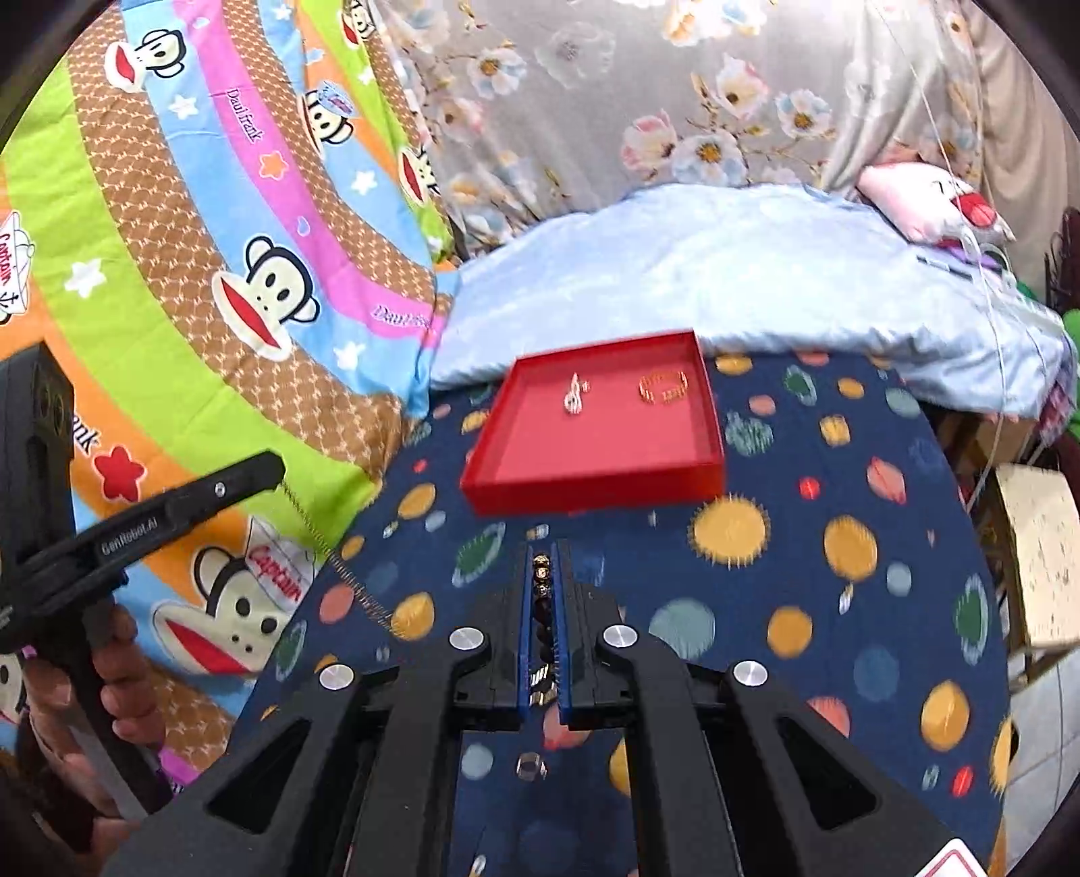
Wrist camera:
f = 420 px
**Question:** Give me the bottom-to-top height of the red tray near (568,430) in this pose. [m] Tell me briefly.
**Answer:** Its top is 0.050 m up.

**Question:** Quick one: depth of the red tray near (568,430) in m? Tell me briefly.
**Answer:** Around 0.483 m.

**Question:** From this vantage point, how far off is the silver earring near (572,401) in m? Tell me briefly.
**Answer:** Around 0.511 m.

